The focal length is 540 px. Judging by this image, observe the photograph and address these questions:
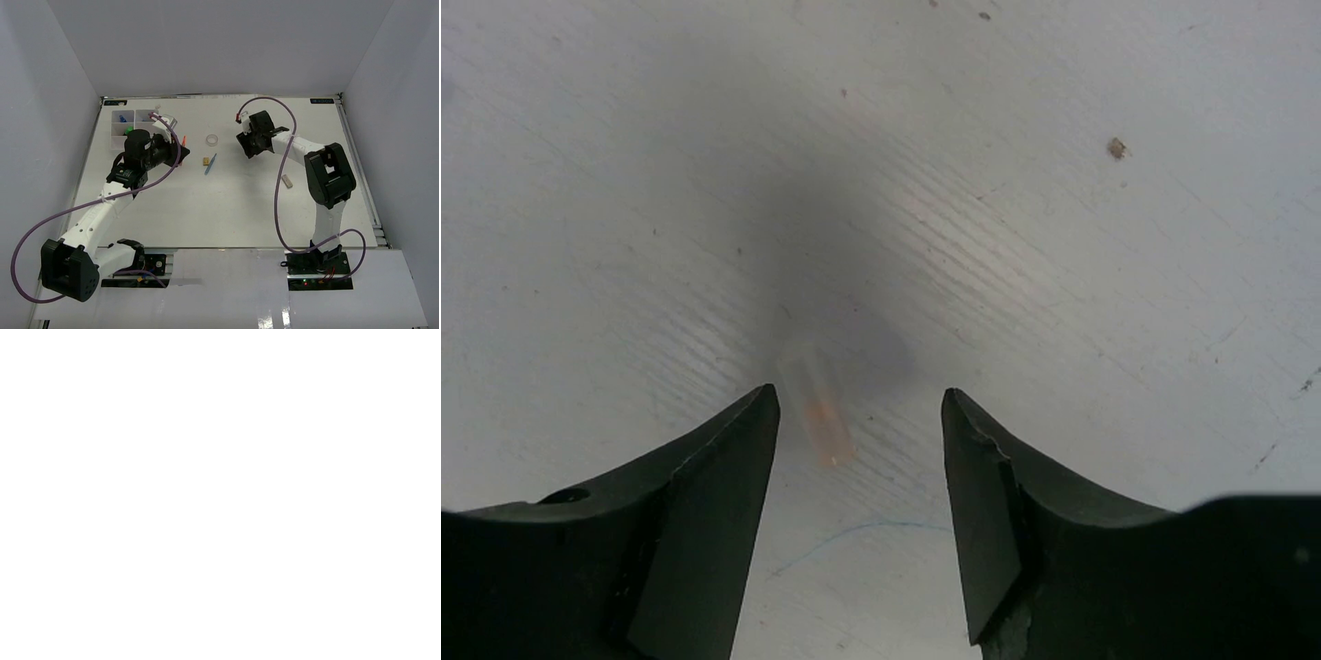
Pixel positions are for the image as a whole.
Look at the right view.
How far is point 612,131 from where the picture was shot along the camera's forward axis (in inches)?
5.92

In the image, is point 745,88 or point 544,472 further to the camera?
point 544,472

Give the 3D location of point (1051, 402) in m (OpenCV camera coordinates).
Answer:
(0.058, 0.022, 0.184)

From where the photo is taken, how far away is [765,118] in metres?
0.153

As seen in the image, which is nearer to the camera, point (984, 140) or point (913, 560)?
point (984, 140)

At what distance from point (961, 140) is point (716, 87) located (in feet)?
0.235

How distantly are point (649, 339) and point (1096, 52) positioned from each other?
0.159m

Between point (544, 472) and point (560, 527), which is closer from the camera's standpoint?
point (560, 527)

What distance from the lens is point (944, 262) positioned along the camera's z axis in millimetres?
169

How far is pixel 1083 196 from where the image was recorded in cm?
16.7

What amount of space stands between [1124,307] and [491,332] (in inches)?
7.85

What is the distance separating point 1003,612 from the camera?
0.260 feet

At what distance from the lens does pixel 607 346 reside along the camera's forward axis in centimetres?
16.5

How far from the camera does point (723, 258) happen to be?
162 mm

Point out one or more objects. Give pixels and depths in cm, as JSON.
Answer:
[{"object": "counter", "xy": [1101, 248], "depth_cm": 17.2}]

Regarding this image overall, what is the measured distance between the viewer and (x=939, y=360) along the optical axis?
177mm

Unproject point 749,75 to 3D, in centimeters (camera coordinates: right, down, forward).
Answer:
(-3.7, -7.4, 15.0)

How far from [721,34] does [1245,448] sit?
0.223 m
